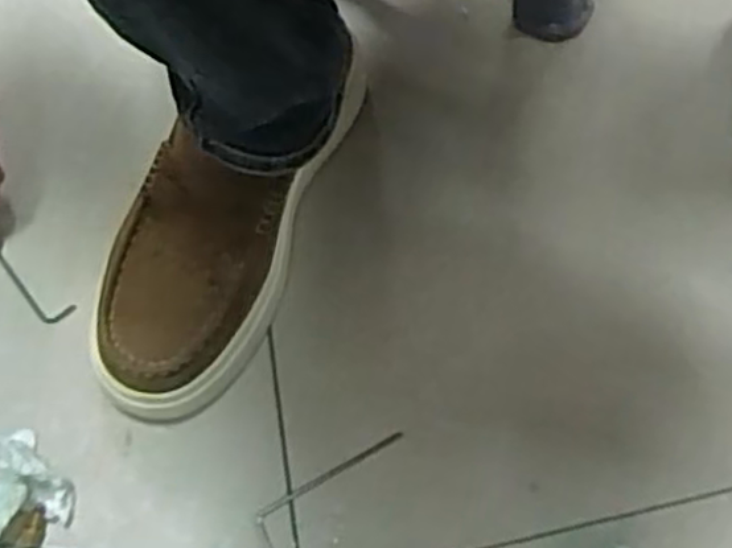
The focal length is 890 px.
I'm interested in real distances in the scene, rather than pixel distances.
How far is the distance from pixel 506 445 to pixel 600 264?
127 millimetres

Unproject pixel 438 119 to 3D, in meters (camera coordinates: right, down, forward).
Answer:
(0.052, -0.112, 0.631)

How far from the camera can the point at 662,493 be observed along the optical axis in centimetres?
52.3

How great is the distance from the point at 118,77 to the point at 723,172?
0.43 metres

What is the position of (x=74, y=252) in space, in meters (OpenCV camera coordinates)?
(-0.191, -0.017, 0.614)

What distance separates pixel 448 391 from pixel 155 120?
282 mm

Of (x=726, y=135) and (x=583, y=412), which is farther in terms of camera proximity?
(x=726, y=135)

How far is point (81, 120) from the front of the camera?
64.4 centimetres

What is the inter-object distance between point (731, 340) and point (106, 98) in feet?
1.49

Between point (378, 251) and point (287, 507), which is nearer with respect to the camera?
point (287, 507)

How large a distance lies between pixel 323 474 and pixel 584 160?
0.856 ft

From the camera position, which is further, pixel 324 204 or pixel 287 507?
pixel 324 204

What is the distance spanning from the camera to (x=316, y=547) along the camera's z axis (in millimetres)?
530

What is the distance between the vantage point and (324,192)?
61.3cm

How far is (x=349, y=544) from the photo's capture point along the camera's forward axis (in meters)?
0.53

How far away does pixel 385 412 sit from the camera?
0.55 m

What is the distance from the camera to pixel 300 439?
552mm

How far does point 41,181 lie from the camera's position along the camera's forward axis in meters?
0.63

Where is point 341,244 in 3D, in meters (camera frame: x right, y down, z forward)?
(-0.015, -0.021, 0.600)

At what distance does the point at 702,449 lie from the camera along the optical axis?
528 millimetres

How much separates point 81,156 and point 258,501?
26.8 cm
